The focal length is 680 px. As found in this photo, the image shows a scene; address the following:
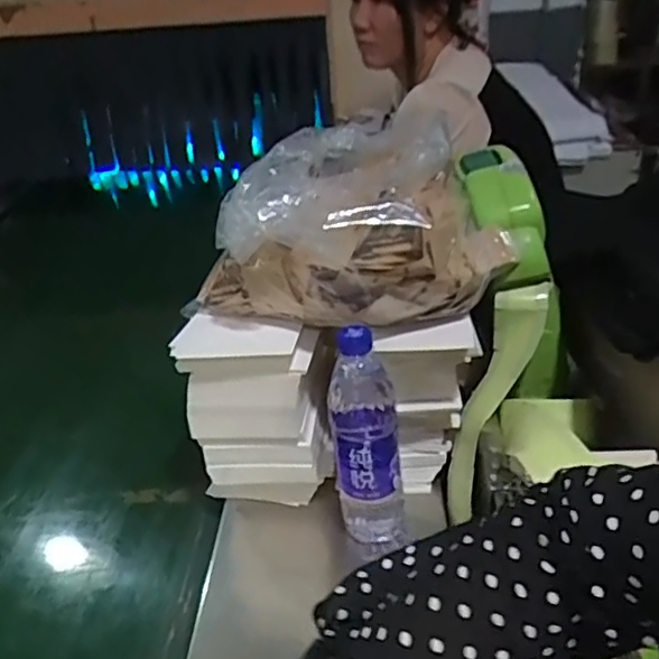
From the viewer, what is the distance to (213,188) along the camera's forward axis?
7.467ft

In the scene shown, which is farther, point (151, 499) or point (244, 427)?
point (151, 499)

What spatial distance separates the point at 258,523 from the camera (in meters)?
0.75

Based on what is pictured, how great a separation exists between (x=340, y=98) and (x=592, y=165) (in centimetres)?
87.3

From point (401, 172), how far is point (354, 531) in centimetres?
36.2

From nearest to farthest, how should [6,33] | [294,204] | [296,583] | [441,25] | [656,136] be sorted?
[294,204], [296,583], [441,25], [6,33], [656,136]

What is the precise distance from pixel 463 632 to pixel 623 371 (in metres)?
0.38

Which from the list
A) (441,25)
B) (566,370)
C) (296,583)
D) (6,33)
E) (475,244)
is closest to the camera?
(475,244)

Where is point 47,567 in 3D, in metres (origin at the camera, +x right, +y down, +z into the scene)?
(-0.319, 0.269, 0.769)

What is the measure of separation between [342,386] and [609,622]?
351 mm

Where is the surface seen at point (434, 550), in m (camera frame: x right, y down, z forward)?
(0.059, 0.125, 0.384)

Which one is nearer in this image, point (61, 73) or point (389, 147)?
point (389, 147)

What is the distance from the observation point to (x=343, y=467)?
2.113ft

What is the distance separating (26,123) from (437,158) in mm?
1621

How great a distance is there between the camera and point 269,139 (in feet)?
6.72

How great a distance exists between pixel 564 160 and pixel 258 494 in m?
1.17

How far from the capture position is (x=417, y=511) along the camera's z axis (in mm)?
763

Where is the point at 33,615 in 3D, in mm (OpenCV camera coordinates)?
(-321, 310, 736)

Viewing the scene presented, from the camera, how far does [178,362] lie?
2.120ft

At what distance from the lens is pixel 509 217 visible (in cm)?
69.6

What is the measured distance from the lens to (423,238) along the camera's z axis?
0.62m

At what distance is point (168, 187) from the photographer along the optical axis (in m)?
2.31

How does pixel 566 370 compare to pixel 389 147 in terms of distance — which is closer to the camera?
pixel 389 147
